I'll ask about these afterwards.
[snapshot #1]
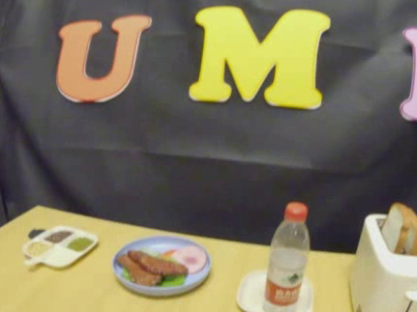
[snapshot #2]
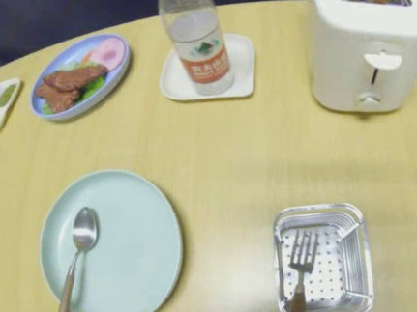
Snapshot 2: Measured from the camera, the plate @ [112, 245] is 36.2 centimeters away.
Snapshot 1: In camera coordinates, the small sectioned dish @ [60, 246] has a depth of 64.4 centimeters.
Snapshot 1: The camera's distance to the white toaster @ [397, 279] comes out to 33.1 centimeters.
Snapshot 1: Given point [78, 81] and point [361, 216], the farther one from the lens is point [78, 81].
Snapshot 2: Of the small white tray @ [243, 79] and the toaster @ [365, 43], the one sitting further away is the small white tray.
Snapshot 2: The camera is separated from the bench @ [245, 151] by 38.3 centimeters.
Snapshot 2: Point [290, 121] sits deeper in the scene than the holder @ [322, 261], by 9.7 centimeters.
